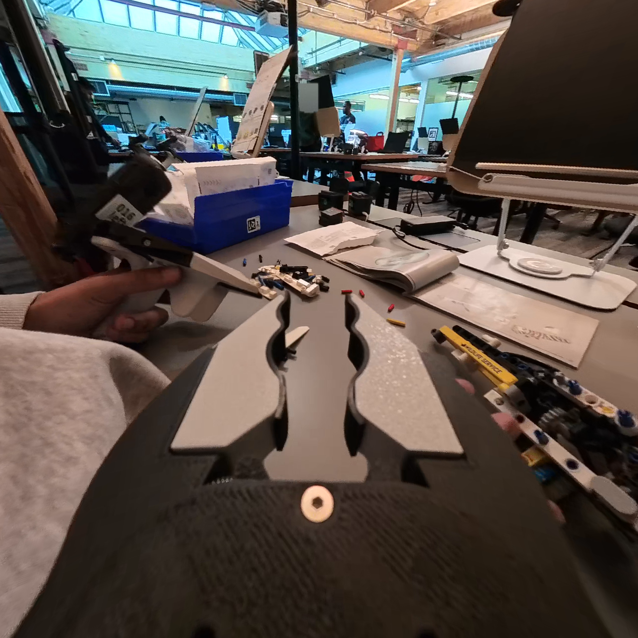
the point at (214, 473) vs the point at (283, 34) farther = point at (283, 34)
the point at (609, 378) range from camera (mm) = 250
depth reading for the point at (368, 372) (mm) = 84
greater camera distance (the point at (384, 613), the point at (106, 287)) = point at (106, 287)
distance from the point at (214, 473) to the point at (384, 613) (mm) = 40
the point at (518, 498) z-depth (mm) = 54
